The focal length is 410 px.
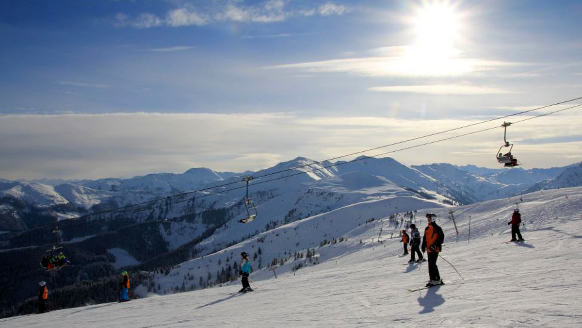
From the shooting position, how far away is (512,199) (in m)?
52.1

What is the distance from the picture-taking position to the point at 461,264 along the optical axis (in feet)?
62.5

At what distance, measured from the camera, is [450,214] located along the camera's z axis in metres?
52.2

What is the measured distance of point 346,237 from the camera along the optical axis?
71.3m

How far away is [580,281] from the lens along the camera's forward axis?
11656mm

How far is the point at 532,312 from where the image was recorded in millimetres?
9258

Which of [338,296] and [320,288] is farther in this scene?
[320,288]

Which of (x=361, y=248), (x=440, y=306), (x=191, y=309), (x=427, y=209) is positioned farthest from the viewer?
(x=427, y=209)

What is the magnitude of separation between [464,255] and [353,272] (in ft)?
19.8

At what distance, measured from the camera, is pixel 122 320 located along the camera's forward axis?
17.6 m

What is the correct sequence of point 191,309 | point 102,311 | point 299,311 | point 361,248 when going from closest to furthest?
point 299,311, point 191,309, point 102,311, point 361,248

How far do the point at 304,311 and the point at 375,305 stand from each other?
97.1 inches

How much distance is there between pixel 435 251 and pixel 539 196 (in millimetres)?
41416

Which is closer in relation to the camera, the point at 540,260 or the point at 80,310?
the point at 540,260

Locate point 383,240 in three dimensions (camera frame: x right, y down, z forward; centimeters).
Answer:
(1202, 988, 5338)

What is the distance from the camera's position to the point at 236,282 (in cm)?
6078

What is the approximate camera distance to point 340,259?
143 feet

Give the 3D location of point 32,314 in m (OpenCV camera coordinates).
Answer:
(-16.97, 9.86, 27.11)

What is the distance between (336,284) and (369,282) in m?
1.76

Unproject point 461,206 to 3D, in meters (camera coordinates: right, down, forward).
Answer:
(24.63, 6.20, 59.59)

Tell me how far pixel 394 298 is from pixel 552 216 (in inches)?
987

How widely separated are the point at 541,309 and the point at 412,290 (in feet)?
17.9
